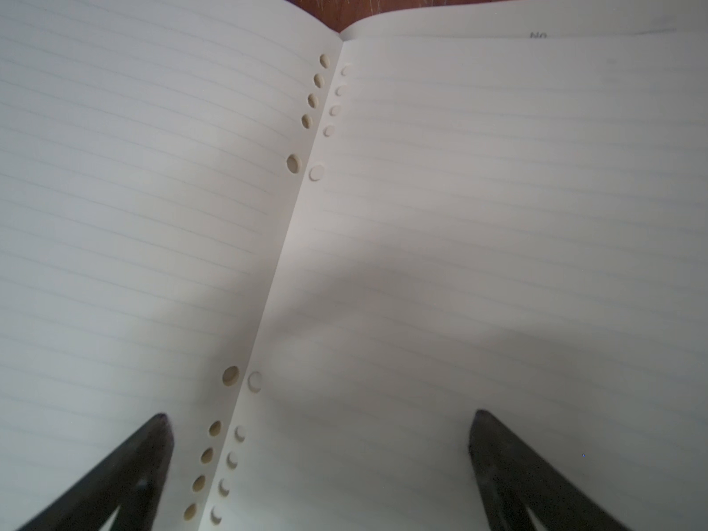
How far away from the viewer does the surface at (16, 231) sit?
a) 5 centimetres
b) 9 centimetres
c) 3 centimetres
b) 9 centimetres

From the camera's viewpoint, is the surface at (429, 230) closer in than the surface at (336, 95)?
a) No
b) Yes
b) Yes

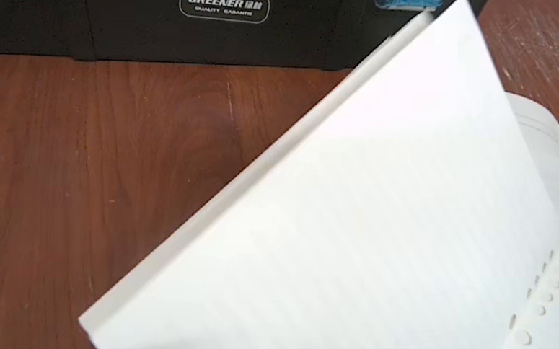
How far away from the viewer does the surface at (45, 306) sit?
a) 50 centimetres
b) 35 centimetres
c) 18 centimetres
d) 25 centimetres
d) 25 centimetres

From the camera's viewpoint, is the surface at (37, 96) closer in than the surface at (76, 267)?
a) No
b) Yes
a) No

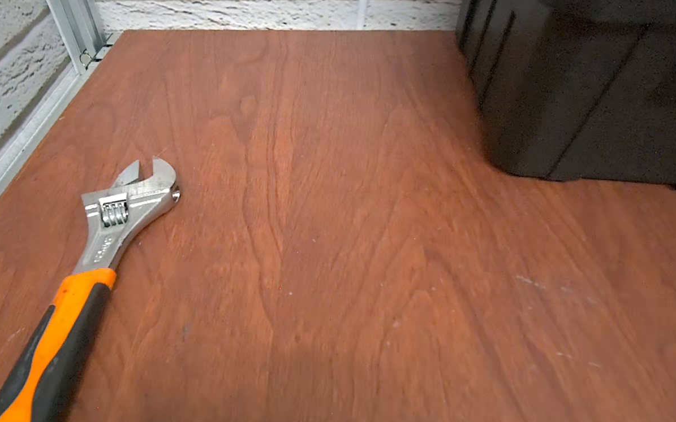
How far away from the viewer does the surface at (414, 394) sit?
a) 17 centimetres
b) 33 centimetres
a) 17 centimetres

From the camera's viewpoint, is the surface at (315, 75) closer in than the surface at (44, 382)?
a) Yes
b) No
b) No

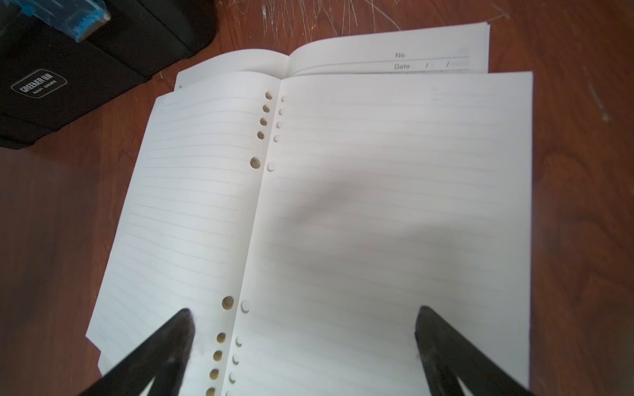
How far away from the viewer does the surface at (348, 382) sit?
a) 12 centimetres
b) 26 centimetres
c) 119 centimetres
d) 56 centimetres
a) 12 centimetres

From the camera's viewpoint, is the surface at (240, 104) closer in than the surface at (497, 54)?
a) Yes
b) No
b) No

